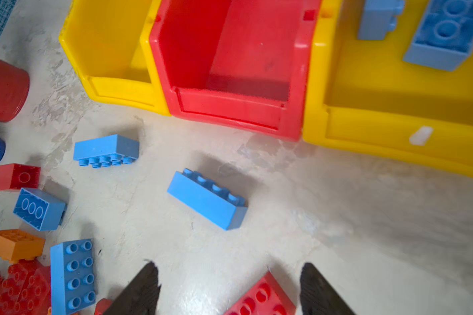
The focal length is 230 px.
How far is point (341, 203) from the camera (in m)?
0.177
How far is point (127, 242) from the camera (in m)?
0.244
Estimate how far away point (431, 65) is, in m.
0.158
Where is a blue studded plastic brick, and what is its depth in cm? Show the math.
Pixel: (207, 198)
Opposite edges: (199, 213), (216, 184)
Span in the image = √((216 - 199)² + (213 - 184)²) = 34 px
Real span ≈ 2.6 cm
Distance from the camera = focal length × real span / span in the image = 230 × 2.6 / 34 = 17.6 cm
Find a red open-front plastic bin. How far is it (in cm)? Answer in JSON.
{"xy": [226, 116], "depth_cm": 19.2}
